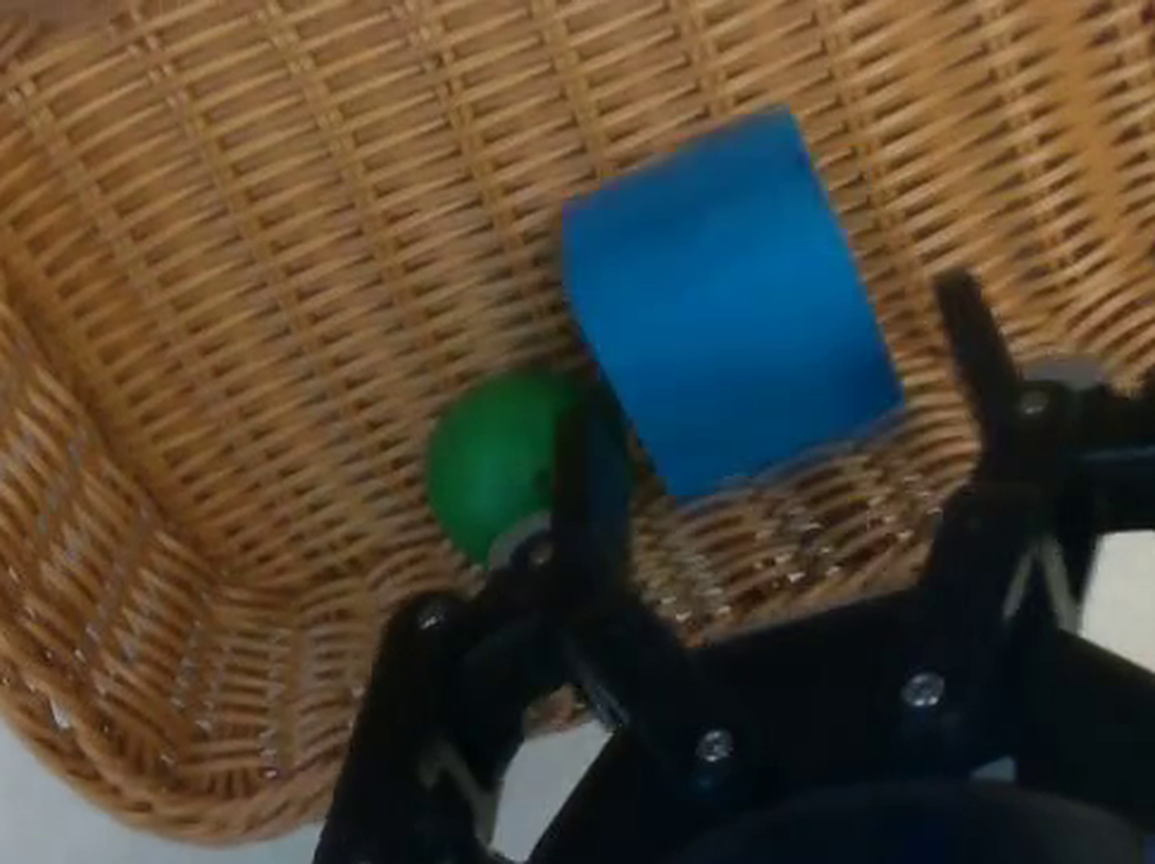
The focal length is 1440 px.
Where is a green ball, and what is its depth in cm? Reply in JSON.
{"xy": [496, 434], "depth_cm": 28.9}
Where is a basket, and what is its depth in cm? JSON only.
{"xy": [184, 260], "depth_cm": 30.4}
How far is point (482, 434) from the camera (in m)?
0.29
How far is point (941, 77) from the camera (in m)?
0.29
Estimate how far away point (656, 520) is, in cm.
32.0
